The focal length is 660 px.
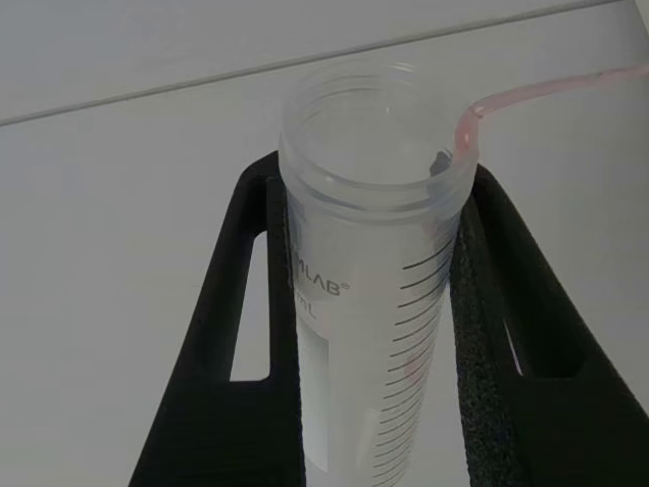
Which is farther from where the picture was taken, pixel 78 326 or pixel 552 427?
pixel 78 326

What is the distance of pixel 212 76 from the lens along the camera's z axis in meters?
0.434

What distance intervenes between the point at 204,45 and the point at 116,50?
0.205 feet

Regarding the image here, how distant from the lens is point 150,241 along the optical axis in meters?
0.410

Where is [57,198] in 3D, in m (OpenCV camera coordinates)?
(-0.175, -0.030, 0.426)

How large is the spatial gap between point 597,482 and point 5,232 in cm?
42.9

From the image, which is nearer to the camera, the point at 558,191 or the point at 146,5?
the point at 558,191

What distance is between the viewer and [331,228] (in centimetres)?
11.0

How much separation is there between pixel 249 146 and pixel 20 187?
0.156 meters

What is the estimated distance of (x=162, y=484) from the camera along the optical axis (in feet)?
0.225

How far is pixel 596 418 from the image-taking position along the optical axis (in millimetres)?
75

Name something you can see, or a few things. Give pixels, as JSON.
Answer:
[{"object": "thin pink thread", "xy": [567, 81]}, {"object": "clear graduated test tube", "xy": [370, 266]}]

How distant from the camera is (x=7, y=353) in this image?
40.5cm

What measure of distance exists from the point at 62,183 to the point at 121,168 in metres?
0.041

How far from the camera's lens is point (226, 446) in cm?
7.3

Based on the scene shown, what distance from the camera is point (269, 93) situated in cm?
42.7

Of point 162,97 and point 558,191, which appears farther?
point 162,97

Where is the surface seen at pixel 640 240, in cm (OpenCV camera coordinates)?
(17.6, -0.2, 37.0)
